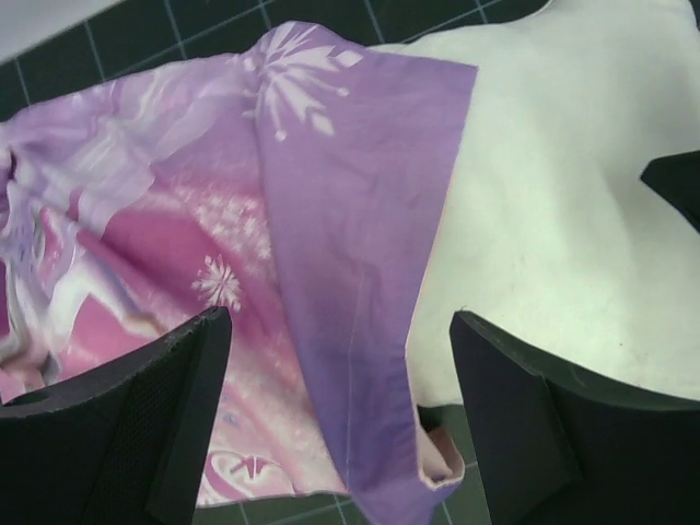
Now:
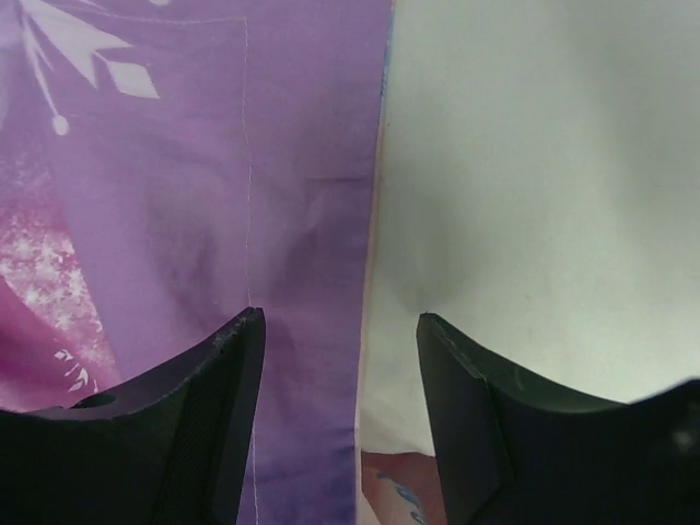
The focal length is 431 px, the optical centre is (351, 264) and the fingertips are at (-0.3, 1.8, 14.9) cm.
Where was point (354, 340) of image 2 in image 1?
[420, 282]
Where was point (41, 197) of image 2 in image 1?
[232, 175]
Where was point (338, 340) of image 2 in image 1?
[408, 281]
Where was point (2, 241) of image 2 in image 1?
[201, 195]
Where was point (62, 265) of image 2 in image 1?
[243, 214]
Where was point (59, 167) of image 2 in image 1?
[271, 155]
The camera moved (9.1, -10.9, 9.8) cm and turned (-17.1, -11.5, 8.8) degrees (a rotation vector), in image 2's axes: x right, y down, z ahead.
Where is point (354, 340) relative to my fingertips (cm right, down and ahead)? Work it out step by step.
In image 1: (420, 282)
Lens distortion: small
Without the rotation = (420, 282) rotated by (17.1, 11.5, -8.8) degrees = (509, 129)
Shift in y = 129 - 340 = -211 px
Pixels from centre = 129 - 264 = -135 px
Depth = (focal length * move down - pixels from centre * move ahead) / shift = (431 * (-10.9) - (-135) * 9.8) / (-211) = (-4697.9 - (-1323)) / (-211) = -3374.9 / (-211) = 16.0 cm
Right of the camera = (x - centre x) * depth / focal length = (354 - 351) * 16.0 / 431 = 0.1 cm
Down from the camera = (y - centre y) * depth / focal length = (340 - 264) * 16.0 / 431 = 2.8 cm
Offset = (right, down, depth) - fingertips = (0.1, 2.8, 16.0) - (-0.3, 1.8, 14.9) = (0.4, 1.0, 1.1) cm
Is that point where the fingertips would close? maybe
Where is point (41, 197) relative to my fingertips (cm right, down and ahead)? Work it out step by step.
In image 1: (232, 175)
Lens distortion: small
Without the rotation = (232, 175) rotated by (17.1, 11.5, -8.8) degrees = (291, 49)
Shift in x = 291 - 41 = 250 px
Pixels from centre = 291 - 351 = -60 px
Depth = (focal length * move right - pixels from centre * move ahead) / shift = (431 * 9.1 - (-60) * 9.8) / 250 = (3922.1 - (-588)) / 250 = 4510.1 / 250 = 18.0 cm
Right of the camera ~ -13.1 cm
Down from the camera ~ -2.9 cm
Offset = (right, down, depth) - fingertips = (-13.1, -2.9, 18.0) - (-0.3, 1.8, 14.9) = (-12.8, -4.7, 3.1) cm
Is that point where the fingertips would close? no
